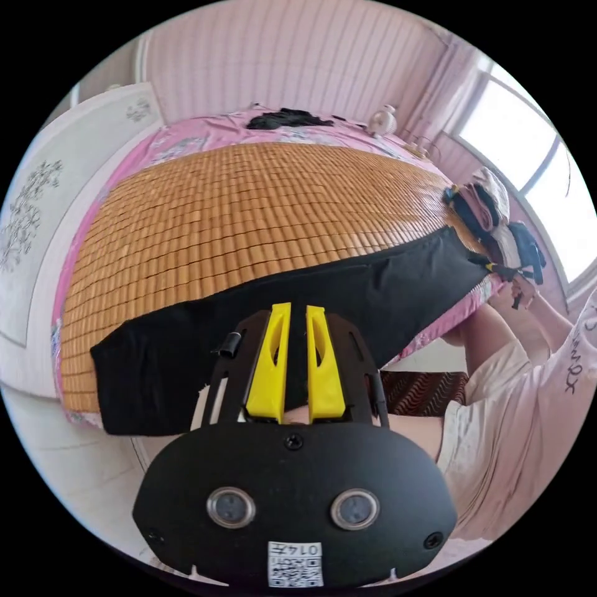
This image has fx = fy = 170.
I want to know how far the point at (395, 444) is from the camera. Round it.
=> The depth is 4 cm.
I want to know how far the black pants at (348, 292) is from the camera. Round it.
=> The depth is 36 cm.
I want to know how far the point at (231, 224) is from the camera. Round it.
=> The depth is 40 cm.
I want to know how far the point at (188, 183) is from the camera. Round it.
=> The depth is 46 cm.
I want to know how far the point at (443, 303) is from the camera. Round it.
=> The depth is 42 cm.
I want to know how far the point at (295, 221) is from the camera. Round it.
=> The depth is 44 cm.
